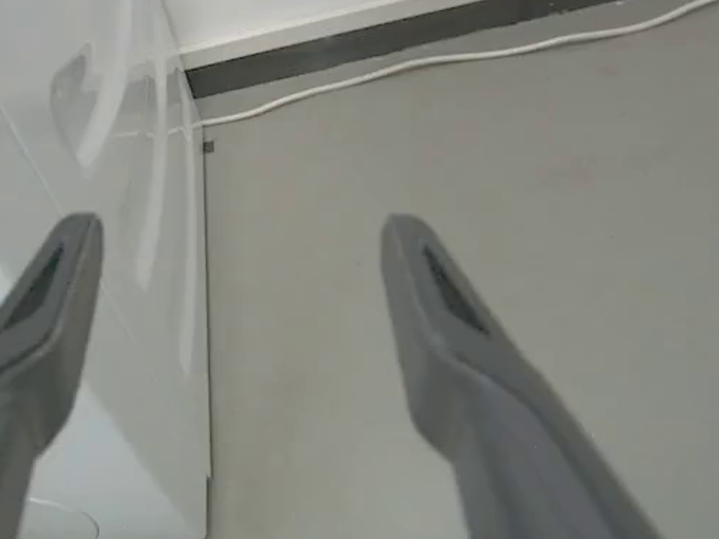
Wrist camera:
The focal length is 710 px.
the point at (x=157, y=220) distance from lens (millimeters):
492
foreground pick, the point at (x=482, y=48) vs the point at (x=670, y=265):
point at (x=670, y=265)
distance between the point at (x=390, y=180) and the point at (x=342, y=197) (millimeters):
50
